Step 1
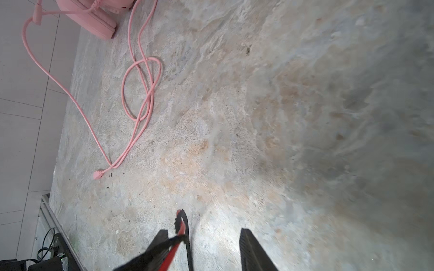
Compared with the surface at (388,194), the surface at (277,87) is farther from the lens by 5cm.
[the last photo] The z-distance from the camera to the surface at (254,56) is 19cm.
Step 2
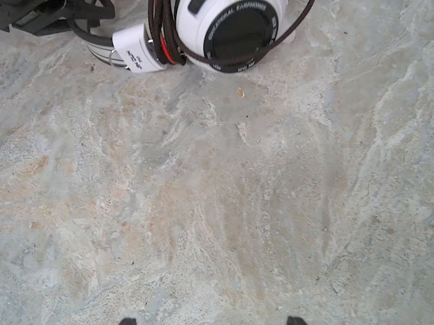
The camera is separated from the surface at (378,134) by 26cm.
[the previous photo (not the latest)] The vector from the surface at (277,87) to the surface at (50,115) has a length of 71cm.
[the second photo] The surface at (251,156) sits 27cm from the camera.
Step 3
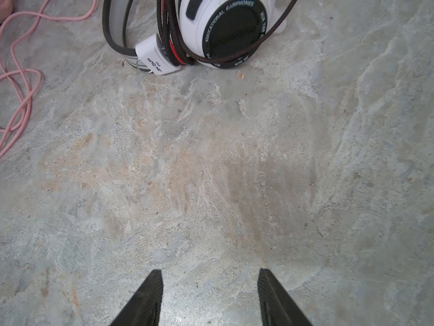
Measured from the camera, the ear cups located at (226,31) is 18cm away.
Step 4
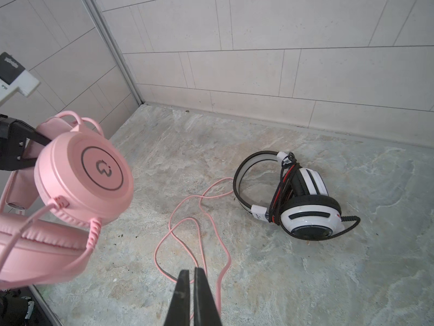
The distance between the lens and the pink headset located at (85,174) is 17cm.
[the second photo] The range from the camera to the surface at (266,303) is 22cm.
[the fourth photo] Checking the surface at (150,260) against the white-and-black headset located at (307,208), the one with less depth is the white-and-black headset located at (307,208).
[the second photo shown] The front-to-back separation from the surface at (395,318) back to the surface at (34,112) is 10cm.
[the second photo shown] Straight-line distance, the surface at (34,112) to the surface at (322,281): 34cm.
